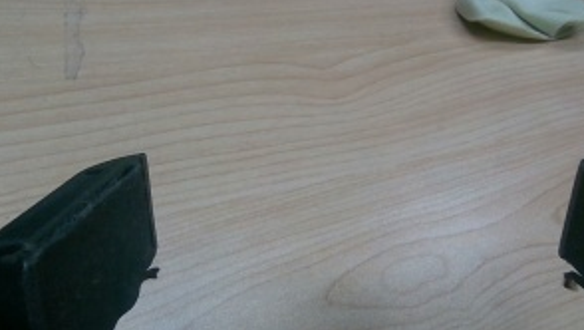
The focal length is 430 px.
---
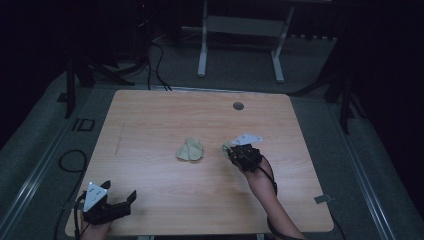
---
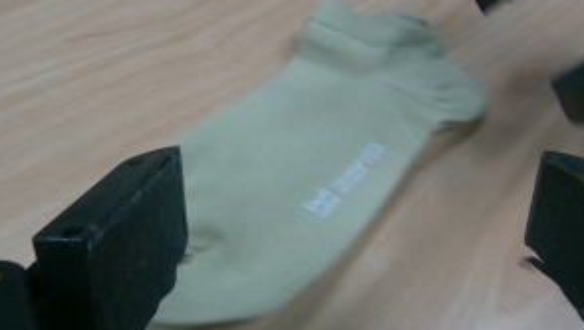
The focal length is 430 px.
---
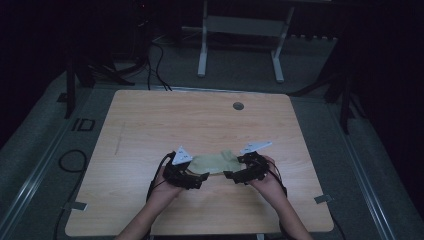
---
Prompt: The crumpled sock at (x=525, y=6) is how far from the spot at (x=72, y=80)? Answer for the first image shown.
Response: 26.8 centimeters

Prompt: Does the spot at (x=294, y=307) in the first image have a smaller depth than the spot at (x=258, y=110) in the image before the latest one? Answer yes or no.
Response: yes

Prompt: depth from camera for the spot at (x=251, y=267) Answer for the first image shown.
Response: 14.3 centimeters

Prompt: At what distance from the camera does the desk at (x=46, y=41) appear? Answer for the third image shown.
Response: 21.7 centimeters

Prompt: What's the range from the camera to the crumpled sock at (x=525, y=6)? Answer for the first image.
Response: 26.8 centimeters

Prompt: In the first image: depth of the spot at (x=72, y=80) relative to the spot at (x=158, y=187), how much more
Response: 4.2 centimeters

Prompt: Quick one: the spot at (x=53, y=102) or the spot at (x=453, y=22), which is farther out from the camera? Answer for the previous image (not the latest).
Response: the spot at (x=453, y=22)

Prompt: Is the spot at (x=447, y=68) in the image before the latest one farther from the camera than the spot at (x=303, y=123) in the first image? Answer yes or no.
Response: yes

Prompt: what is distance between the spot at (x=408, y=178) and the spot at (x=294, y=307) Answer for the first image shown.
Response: 7.2 centimeters

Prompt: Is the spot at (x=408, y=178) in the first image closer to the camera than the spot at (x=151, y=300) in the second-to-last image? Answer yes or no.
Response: no

